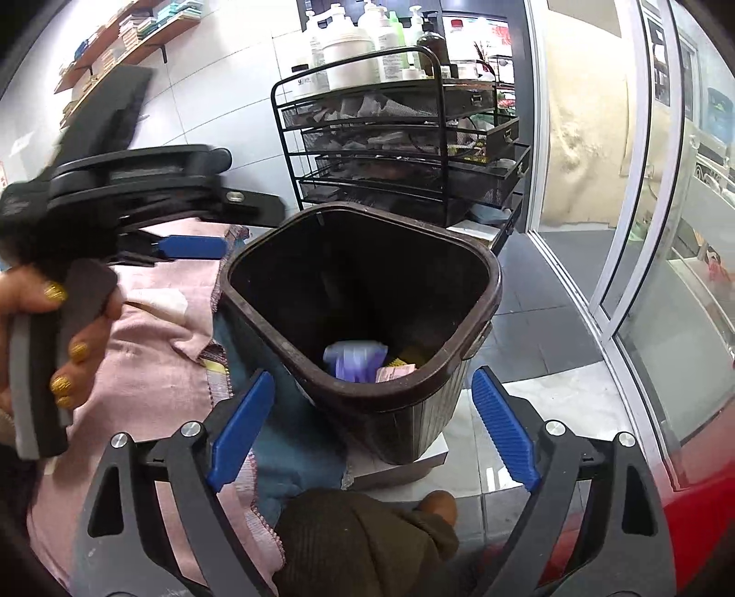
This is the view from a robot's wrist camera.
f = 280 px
Determine whether the spot at (570, 465) is located at a distance greater than 2.5cm from the camera.
A: Yes
B: No
-> A: Yes
Determine whether the spot at (253, 305) is located at a distance greater than 70cm from the camera.
A: Yes
B: No
-> B: No
Determine whether the spot at (226, 228) is located at a distance greater than 69cm from the camera.
A: No
B: Yes
-> A: No
Determine whether the spot at (561, 295) is located at a distance greater than 60cm from the camera.
A: Yes
B: No
-> A: Yes
Determine whether the spot at (541, 279) is located at a distance greater than 50cm from the camera.
A: No
B: Yes
-> B: Yes
Determine whether the spot at (239, 459) is located at a distance greater than 5cm from the camera.
A: Yes
B: No
-> A: Yes
Can you measure the spot at (253, 305) to the spot at (226, 228)?
A: 31.4cm
B: 10.9cm
C: 18.5cm
D: 53.3cm
-> C: 18.5cm
